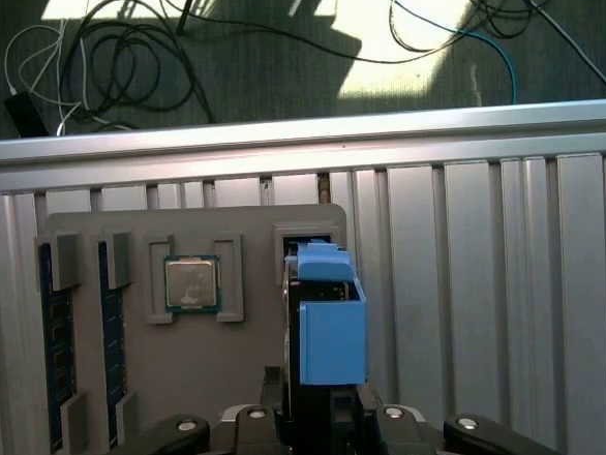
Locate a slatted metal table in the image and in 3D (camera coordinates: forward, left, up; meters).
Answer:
(483, 285), at (0.290, -0.127, -0.041)

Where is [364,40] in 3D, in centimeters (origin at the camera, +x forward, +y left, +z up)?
(110.0, -16.6, 50.3)

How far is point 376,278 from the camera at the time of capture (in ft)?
0.946

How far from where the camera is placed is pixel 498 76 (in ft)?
3.608

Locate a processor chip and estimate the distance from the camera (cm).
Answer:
(191,282), 26.5 cm

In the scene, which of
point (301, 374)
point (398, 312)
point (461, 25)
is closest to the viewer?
point (301, 374)

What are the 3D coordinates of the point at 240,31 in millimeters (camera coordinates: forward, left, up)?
(1096, 169, 529)

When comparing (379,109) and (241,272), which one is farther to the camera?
(379,109)

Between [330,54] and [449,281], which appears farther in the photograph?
[330,54]

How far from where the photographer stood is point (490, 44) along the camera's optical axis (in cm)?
109.8

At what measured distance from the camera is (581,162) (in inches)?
11.25

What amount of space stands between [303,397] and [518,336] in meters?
0.225

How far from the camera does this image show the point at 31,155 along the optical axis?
0.916 feet

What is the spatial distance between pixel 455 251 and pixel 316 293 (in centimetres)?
18.8

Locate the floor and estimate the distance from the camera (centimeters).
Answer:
[122, 58], 110.1 centimeters

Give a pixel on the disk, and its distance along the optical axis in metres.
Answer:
(325,321), 0.127 metres

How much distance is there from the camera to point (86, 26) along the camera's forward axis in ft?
3.606

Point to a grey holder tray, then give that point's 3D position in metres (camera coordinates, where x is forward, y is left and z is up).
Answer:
[246, 347], at (0.280, 0.039, -0.083)

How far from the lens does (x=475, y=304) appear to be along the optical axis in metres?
0.290

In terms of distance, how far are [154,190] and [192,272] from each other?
2.63 inches

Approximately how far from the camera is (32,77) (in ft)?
3.628

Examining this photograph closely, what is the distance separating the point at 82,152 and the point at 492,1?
118.7 centimetres
